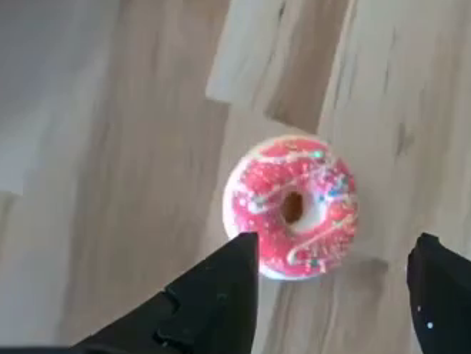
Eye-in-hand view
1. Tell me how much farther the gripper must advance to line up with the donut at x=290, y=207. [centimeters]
Around 4.3 cm
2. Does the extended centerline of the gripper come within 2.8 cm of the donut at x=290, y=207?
Yes
